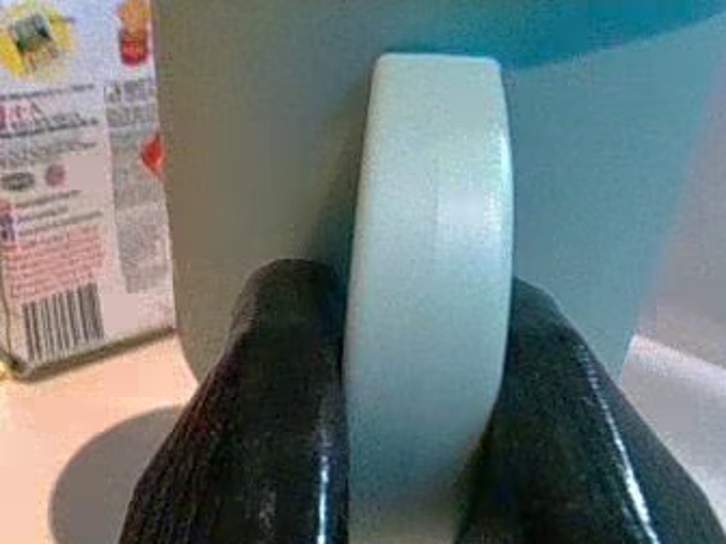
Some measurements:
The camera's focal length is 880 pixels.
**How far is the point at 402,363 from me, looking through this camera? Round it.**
0.07 m

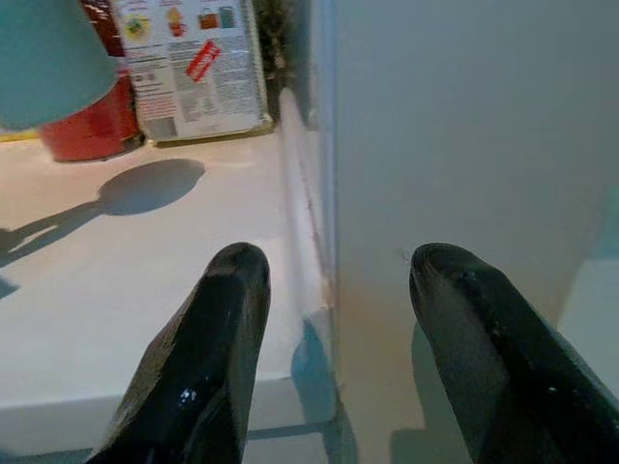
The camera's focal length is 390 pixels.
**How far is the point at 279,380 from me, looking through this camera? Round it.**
0.16 m

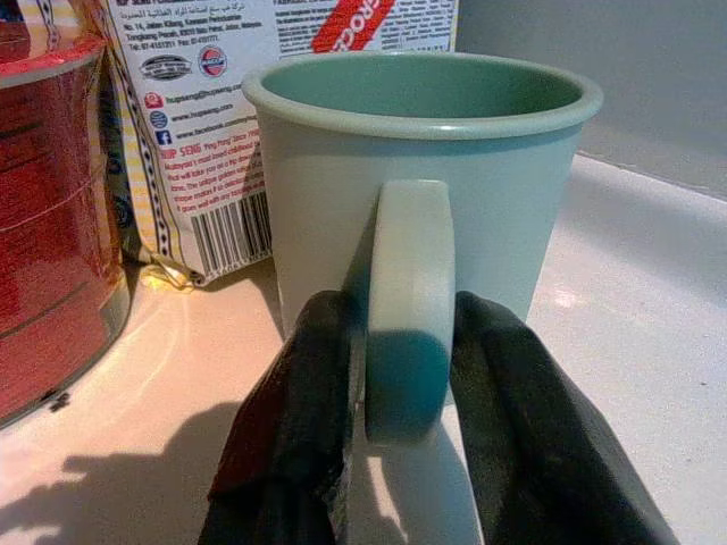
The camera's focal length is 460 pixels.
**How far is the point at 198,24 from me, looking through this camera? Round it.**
0.12 m

